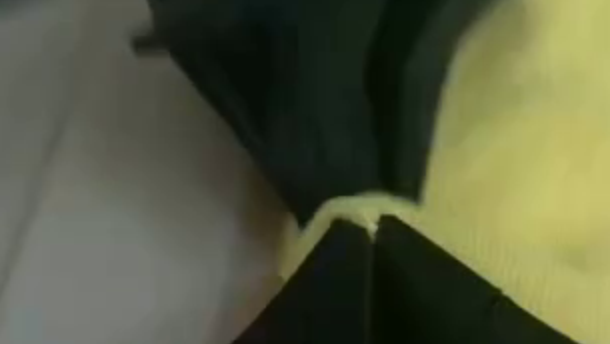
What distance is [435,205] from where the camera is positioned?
16.0 cm

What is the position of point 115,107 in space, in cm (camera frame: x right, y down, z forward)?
(-4.6, -1.6, 15.6)

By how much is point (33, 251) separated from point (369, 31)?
0.09 metres

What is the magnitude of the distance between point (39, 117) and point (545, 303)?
0.408 feet

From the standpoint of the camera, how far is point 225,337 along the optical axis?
14.4cm

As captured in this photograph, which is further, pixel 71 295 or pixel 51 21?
pixel 51 21

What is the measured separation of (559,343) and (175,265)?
0.318ft

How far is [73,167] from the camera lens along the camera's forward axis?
0.15m

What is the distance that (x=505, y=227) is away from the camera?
0.17 meters

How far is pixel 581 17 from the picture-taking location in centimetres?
20.0

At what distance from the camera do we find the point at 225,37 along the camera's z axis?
13.2cm

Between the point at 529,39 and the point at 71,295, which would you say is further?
the point at 529,39

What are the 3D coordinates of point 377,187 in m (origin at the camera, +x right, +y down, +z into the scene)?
(0.016, 0.003, 0.146)

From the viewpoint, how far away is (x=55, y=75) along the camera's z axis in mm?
154

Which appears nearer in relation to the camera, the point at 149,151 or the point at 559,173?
the point at 149,151

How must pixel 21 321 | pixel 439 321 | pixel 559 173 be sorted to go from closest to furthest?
pixel 439 321 < pixel 21 321 < pixel 559 173

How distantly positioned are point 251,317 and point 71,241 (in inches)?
1.68

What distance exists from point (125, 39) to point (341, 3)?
0.206ft

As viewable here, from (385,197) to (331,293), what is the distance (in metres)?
0.07

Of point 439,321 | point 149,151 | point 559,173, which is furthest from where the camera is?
point 559,173

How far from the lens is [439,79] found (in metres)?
0.14

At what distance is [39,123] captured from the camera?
0.488ft

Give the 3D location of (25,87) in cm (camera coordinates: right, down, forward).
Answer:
(-6.6, -2.0, 15.1)
